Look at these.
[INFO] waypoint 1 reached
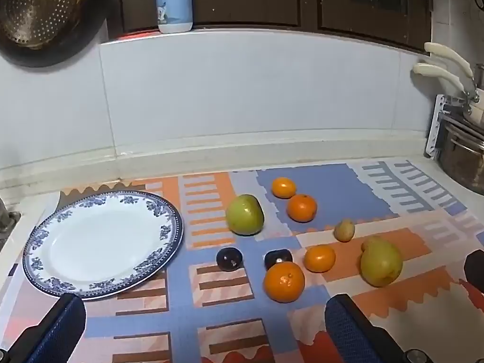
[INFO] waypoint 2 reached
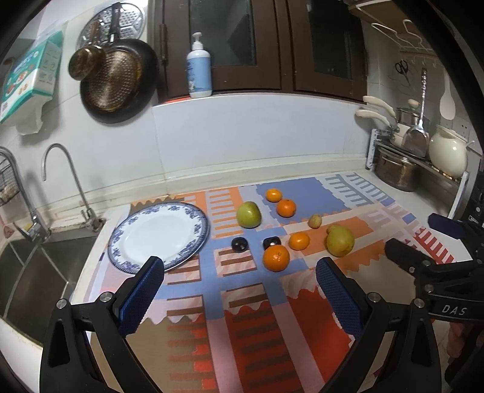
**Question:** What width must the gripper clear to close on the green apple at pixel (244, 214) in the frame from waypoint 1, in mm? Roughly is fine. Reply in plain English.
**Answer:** The estimated width of the green apple at pixel (244, 214) in the frame from waypoint 1 is 48mm.

